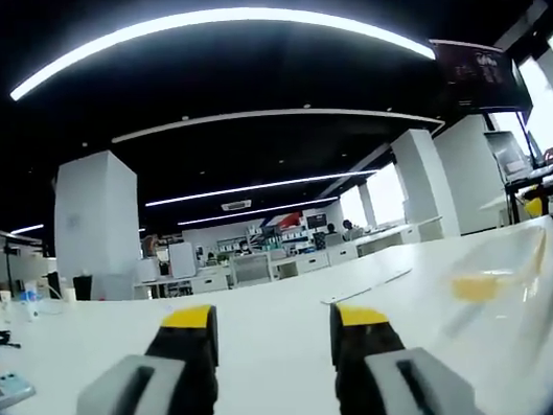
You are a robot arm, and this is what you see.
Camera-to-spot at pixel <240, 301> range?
The depth is 0.72 meters.

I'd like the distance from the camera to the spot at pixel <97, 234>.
Looks like 2.08 meters.

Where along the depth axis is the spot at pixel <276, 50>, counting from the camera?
Maybe 2.00 meters.

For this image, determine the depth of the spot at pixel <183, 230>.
About 5.29 meters.

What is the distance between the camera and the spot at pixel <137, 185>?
I'd say 3.86 meters.

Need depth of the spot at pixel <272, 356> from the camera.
It's roughly 0.27 meters from the lens.

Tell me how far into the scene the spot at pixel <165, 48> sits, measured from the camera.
Somewhere near 1.57 meters.

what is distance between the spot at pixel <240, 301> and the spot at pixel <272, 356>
I'd say 0.47 meters.

